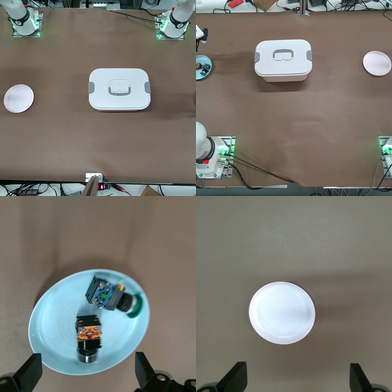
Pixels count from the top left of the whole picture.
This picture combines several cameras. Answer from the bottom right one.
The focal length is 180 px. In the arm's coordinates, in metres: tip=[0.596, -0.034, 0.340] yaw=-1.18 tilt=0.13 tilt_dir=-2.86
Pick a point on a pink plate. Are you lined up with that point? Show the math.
Pink plate: pixel (282, 312)
Where the gripper would land: (308, 296)
Error right in the image ~ -0.076 m
Error up in the image ~ -0.050 m
Image right, in the arm's axes = (cos(yaw), sin(yaw)) = (cos(-1.18), sin(-1.18)) = (0.381, -0.925)
Image up, in the arm's axes = (-sin(yaw), cos(yaw)) = (0.925, 0.381)
Move = error right * image right + error up * image up = -0.076 * (0.381, -0.925) + (-0.050) * (0.925, 0.381) = (-0.075, 0.051) m
Target = tip + move = (0.596, -0.034) + (-0.075, 0.051) = (0.521, 0.017) m
Distance to move = sqrt((-0.075)**2 + 0.051**2) = 0.091 m
Lined up (within 0.02 m)? 0.091 >= 0.02, so no
